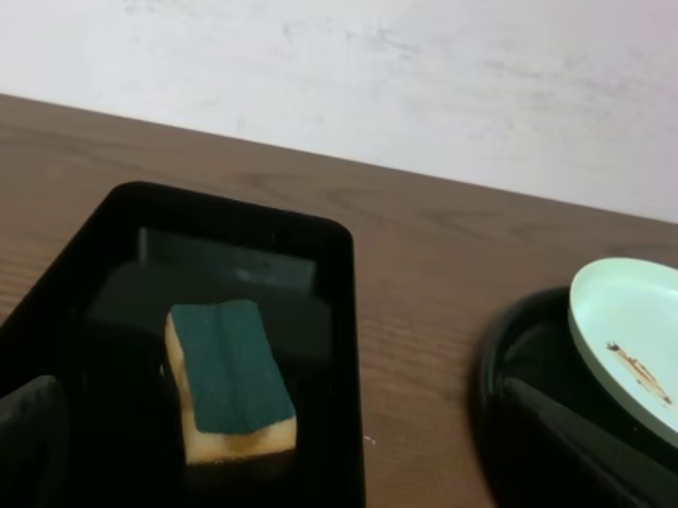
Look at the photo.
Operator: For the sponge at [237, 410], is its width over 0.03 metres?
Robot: yes
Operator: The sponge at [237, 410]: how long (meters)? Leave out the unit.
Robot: 0.088
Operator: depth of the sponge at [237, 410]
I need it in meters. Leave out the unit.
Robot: 0.257
